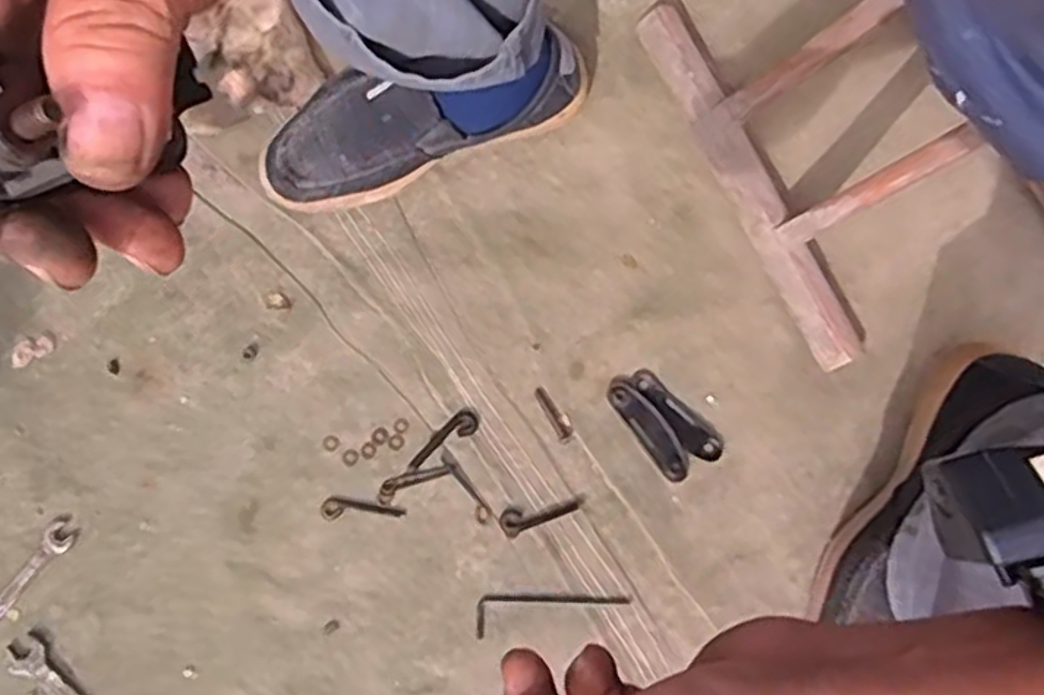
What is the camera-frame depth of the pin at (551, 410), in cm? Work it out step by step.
Edges: (539, 386), (569, 439)
Actual size across the view ≈ 4.8 cm
Size in pixels = √((569 - 539)² + (439 - 386)²) = 61 px
Focal length ≈ 860 px
Depth = focal length × actual size / size in pixels = 860 × 4.8 / 61 = 67.7 cm
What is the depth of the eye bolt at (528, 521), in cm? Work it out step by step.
Edges: (501, 530), (581, 497)
Actual size across the view ≈ 6.5 cm
Size in pixels = √((581 - 501)² + (530 - 497)²) = 87 px
Depth = focal length × actual size / size in pixels = 860 × 6.5 / 87 = 64.3 cm
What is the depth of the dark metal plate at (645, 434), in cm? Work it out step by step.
Edges: (613, 378), (686, 478)
Actual size across the view ≈ 9.6 cm
Size in pixels = √((686 - 613)² + (478 - 378)²) = 124 px
Depth = focal length × actual size / size in pixels = 860 × 9.6 / 124 = 66.6 cm
